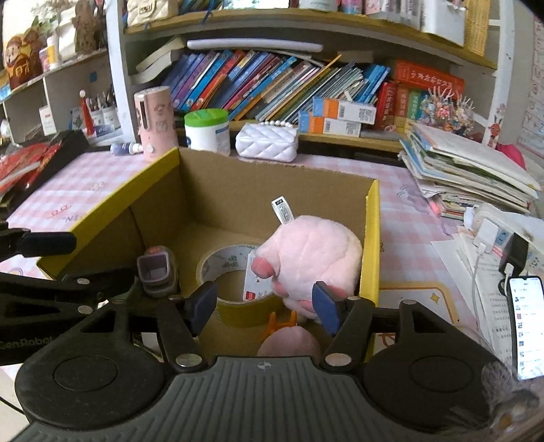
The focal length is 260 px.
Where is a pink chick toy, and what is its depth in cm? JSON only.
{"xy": [308, 249], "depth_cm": 18.1}
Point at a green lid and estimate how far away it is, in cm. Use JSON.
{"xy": [204, 117], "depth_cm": 47.0}
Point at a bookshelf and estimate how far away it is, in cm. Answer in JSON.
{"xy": [227, 19], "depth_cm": 42.9}
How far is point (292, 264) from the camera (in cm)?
18.4
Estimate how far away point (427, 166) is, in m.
0.358
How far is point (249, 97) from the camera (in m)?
0.578
